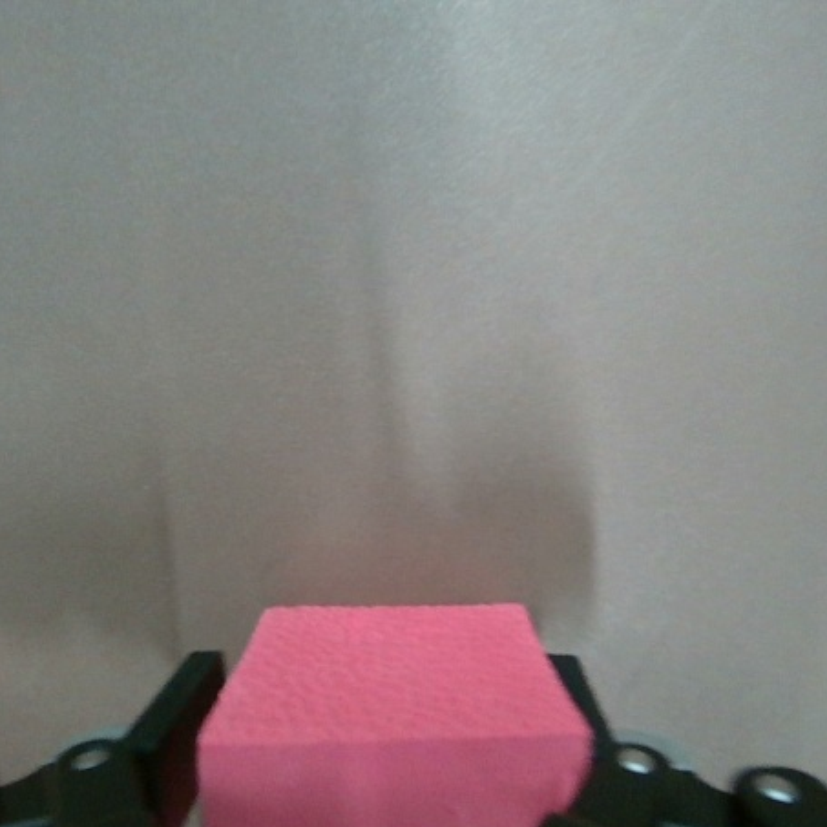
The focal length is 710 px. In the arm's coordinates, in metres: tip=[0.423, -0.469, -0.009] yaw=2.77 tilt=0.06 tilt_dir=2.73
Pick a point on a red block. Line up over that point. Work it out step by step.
Red block: pixel (395, 732)
Spot straight below the gripper: (383, 710)
Gap right in the image ≈ 0.003 m
Gap up in the image ≈ 0.026 m, after correcting for the viewing angle (in raw pixels, the point is below the landing spot)
Image right, in the arm's axes = (cos(yaw), sin(yaw)) = (cos(2.77), sin(2.77)) = (-0.932, 0.363)
Image up, in the arm's axes = (-sin(yaw), cos(yaw)) = (-0.363, -0.932)
Move = gap right · image right + gap up · image up = 0.003 · (-0.932, 0.363) + 0.026 · (-0.363, -0.932) = (-0.012, -0.023) m
Target = tip + move = (0.423, -0.469) + (-0.012, -0.023) = (0.411, -0.492) m
Distance to move = √((-0.012)² + (-0.023)²) = 0.026 m
Lined up before moving (within 0.02 m)? 0.026 ≥ 0.02, so no
